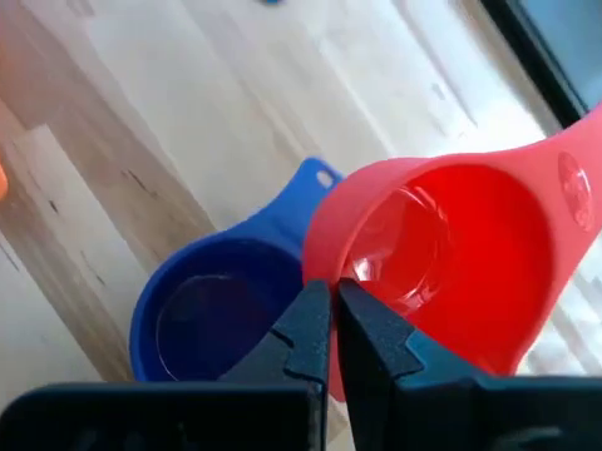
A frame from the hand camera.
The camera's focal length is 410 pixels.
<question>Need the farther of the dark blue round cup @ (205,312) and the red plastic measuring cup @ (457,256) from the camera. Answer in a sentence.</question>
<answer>That would be the dark blue round cup.</answer>
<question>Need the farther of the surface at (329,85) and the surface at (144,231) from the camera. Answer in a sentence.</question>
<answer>That would be the surface at (329,85).</answer>
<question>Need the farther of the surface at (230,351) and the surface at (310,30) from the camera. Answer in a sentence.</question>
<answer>That would be the surface at (310,30).</answer>
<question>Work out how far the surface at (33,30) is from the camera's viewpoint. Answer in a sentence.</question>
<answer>The depth is 21.6 cm.</answer>
